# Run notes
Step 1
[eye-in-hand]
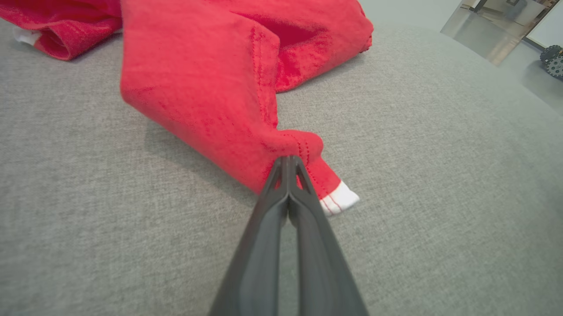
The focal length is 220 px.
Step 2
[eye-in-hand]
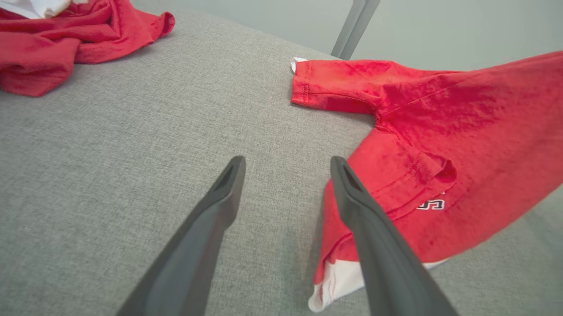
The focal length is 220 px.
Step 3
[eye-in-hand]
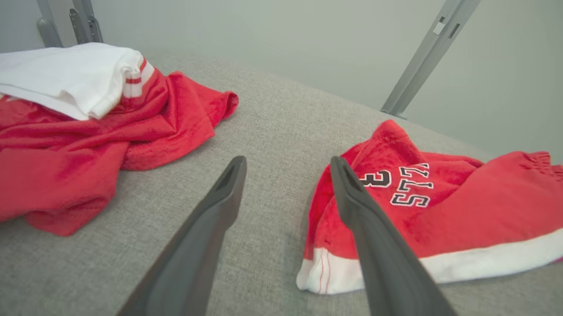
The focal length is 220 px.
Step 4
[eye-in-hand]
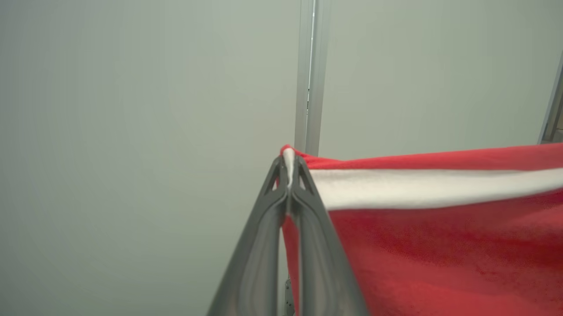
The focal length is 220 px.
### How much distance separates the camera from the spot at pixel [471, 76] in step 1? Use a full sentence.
The distance between the lens and the spot at pixel [471, 76] in step 1 is 29.6 cm.

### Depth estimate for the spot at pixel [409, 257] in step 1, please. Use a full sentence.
The distance between the lens and the spot at pixel [409, 257] in step 1 is 11.2 cm.

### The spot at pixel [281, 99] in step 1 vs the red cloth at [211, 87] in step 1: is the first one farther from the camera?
yes

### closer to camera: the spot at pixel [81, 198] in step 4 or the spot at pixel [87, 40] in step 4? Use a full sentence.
Of the spot at pixel [81, 198] in step 4 and the spot at pixel [87, 40] in step 4, nearest the camera position is the spot at pixel [87, 40] in step 4.

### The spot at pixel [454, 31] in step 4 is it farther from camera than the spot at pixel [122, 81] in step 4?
yes

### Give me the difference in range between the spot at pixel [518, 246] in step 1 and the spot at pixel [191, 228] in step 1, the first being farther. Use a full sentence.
Seen from the camera, the spot at pixel [518, 246] in step 1 lies further off than the spot at pixel [191, 228] in step 1 by about 4.2 cm.

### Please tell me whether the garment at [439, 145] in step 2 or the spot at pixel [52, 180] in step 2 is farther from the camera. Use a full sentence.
Of the garment at [439, 145] in step 2 and the spot at pixel [52, 180] in step 2, the one sitting further away is the garment at [439, 145] in step 2.

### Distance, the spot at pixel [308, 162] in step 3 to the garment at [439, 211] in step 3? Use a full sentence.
The spot at pixel [308, 162] in step 3 and the garment at [439, 211] in step 3 sit about 10.5 cm from each other.

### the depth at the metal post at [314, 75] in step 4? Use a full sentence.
The metal post at [314, 75] in step 4 sits 53.9 cm from the camera.

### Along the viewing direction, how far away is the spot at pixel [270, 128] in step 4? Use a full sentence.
The picture puts the spot at pixel [270, 128] in step 4 at a depth of 54.9 cm.

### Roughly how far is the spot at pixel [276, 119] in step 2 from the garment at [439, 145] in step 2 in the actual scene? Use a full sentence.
The distance separating the spot at pixel [276, 119] in step 2 and the garment at [439, 145] in step 2 is roughly 14.8 cm.

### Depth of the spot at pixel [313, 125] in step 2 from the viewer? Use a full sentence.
In camera coordinates, the spot at pixel [313, 125] in step 2 has a depth of 21.3 cm.

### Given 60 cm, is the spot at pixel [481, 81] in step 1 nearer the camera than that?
yes

